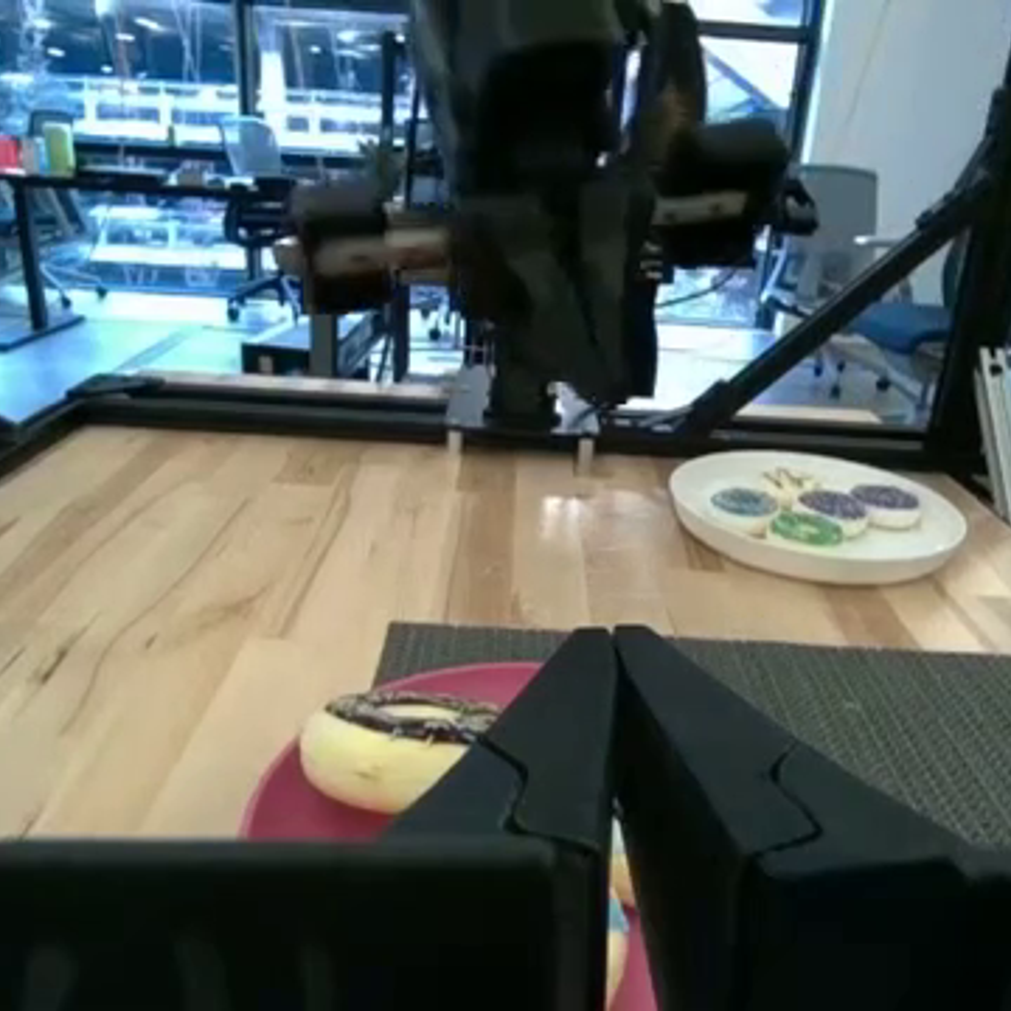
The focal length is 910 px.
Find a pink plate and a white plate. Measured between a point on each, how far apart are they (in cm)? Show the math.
Pink plate: at (293, 813), depth ~ 31.1 cm
White plate: at (886, 557), depth ~ 57.0 cm
Offset in the image plane ~ 31.2 cm
Depth offset = 57.0 - 31.1 = 25.9 cm
Straight-line distance = sqrt(offset in the image plane**2 + depth offset**2) = sqrt(31.2**2 + 25.9**2) = 40.5 cm
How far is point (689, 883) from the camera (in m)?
0.072
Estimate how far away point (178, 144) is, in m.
3.710
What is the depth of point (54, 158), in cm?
366.0
